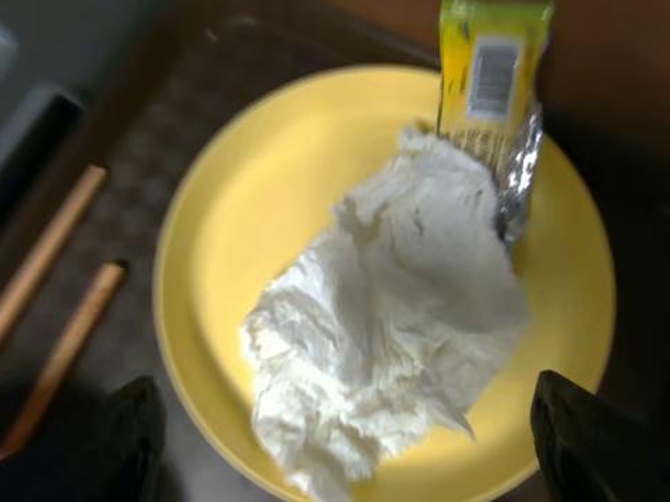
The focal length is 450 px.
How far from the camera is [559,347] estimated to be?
0.606ft

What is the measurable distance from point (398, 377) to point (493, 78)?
4.78 inches

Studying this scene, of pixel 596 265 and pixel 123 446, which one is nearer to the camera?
pixel 123 446

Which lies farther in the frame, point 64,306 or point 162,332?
point 64,306

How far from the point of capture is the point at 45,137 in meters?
0.210

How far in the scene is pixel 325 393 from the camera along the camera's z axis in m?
0.183

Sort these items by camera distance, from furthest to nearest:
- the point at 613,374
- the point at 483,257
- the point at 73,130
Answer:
the point at 73,130 → the point at 613,374 → the point at 483,257

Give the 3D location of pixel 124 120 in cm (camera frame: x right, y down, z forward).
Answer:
(-10.6, -6.6, 22.8)

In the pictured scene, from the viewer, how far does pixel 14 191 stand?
8.17 inches

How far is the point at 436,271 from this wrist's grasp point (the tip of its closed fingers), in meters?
0.094

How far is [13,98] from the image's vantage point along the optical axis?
18.8 centimetres

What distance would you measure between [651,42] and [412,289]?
183mm

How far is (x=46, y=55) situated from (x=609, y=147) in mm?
258

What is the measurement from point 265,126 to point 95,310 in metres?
0.115

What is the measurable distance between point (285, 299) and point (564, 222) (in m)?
0.122

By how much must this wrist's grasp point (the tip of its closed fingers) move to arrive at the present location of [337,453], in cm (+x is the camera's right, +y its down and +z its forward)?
(0.0, 4.9, 9.0)

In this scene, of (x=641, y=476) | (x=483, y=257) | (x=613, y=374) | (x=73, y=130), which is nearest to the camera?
(x=641, y=476)

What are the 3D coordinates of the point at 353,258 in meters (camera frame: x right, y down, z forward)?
(0.007, 0.003, 0.176)

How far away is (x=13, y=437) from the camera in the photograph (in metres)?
0.199

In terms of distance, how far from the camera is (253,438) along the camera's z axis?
0.615 ft

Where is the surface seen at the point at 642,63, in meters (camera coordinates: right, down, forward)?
(0.155, -0.094, 0.223)

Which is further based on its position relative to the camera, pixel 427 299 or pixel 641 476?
pixel 427 299

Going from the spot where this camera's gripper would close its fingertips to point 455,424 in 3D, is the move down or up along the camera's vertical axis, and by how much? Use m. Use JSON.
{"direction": "down", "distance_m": 0.030}

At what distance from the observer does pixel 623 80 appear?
222 mm

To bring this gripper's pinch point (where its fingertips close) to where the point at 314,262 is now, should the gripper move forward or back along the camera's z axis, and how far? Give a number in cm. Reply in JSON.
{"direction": "forward", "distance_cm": 9.2}

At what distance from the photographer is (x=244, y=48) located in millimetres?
234

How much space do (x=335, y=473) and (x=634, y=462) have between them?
13.5 cm
